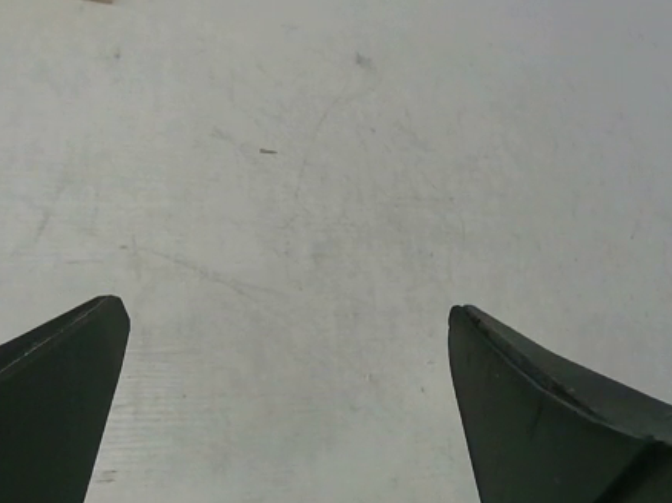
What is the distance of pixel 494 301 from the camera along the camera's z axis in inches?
17.55

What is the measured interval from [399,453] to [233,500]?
106 mm

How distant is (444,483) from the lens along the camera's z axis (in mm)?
377

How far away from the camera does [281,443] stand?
35.0 cm

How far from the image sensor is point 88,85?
1.284 feet

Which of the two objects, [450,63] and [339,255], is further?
[450,63]

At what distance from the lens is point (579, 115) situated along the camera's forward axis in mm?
563

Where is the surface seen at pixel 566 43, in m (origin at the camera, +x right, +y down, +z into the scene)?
(0.227, -0.205, 0.600)

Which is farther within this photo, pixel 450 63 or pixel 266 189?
pixel 450 63

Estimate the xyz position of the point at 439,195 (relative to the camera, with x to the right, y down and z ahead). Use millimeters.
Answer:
(79, -43, 465)

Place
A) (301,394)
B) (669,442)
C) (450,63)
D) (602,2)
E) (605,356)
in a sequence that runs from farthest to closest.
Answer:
(602,2), (450,63), (605,356), (301,394), (669,442)

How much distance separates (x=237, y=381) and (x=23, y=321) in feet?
0.406

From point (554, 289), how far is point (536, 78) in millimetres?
210

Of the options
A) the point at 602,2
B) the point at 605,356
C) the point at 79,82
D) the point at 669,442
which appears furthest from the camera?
the point at 602,2

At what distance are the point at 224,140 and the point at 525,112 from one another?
0.277 meters

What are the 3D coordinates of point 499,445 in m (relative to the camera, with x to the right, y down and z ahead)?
(0.030, 0.036, 0.113)

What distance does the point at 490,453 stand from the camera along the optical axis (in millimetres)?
119

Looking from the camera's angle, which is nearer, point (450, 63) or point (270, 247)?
point (270, 247)

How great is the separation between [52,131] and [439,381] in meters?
0.297

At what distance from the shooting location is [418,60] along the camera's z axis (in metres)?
0.515

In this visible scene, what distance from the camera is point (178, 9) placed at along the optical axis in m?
0.444

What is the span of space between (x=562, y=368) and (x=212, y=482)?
10.71 inches

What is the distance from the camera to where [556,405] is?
88 mm
